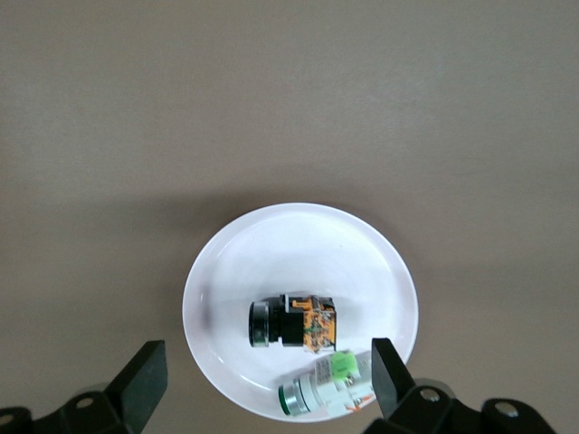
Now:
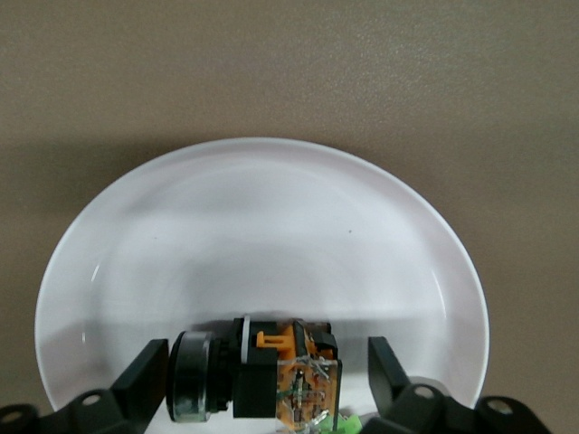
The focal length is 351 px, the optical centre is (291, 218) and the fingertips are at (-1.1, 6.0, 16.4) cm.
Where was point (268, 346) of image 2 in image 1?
[298, 306]
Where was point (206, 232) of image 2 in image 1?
[265, 250]
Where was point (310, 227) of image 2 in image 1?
[319, 245]
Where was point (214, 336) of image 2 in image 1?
[270, 304]
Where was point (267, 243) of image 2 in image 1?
[296, 254]
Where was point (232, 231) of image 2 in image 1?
[278, 248]
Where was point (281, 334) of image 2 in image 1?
[305, 302]
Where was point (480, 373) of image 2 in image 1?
[415, 318]
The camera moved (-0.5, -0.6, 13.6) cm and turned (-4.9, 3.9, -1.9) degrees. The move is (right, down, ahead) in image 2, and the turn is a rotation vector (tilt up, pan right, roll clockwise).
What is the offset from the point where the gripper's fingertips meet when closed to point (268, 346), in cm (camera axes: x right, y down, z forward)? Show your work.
Same point in image 1: (298, 306)
Lens distortion: small
With the camera's turn undone = (298, 306) rotated by (4.9, -3.9, 1.9) degrees = (272, 275)
Shift in y = 275 - 346 = -71 px
Pixels from centre = 275 - 218 = 57 px
Depth = (focal length · move down - pixels from centre · move ahead) / shift = (351 · (-0.6) - 57 · 13.6) / (-71) = (-210.6 - 775.2) / (-71) = -985.8 / (-71) = 13.9 cm
Right of the camera = (x - centre x) · depth / focal length = (268 - 291) · 13.9 / 351 = -0.9 cm
Down from the camera = (y - centre y) · depth / focal length = (346 - 218) · 13.9 / 351 = 5.1 cm
Offset = (right, down, depth) - fingertips = (-0.9, 5.1, 13.9) - (-1.1, 6.0, 16.4) = (0.2, -0.9, -2.5) cm
Is that point where the fingertips would close? maybe
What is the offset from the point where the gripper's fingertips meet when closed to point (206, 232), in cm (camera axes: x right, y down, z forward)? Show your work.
Same point in image 1: (265, 250)
Lens distortion: small
With the camera's turn undone = (265, 250) rotated by (4.9, -3.9, 1.9) degrees = (240, 219)
Shift in x = 240 - 206 = 34 px
Pixels from centre = 240 - 291 = -51 px
Depth = (focal length · move right - pixels from centre · move ahead) / shift = (351 · (-0.5) - (-51) · 13.6) / 34 = (-175.5 - (-693.6)) / 34 = 518.1 / 34 = 15.2 cm
Right of the camera = (x - centre x) · depth / focal length = (206 - 291) · 15.2 / 351 = -3.7 cm
Down from the camera = (y - centre y) · depth / focal length = (232 - 218) · 15.2 / 351 = 0.6 cm
Offset = (right, down, depth) - fingertips = (-3.7, 0.6, 15.2) - (-1.1, 6.0, 16.4) = (-2.6, -5.4, -1.2) cm
Is that point where the fingertips would close? no
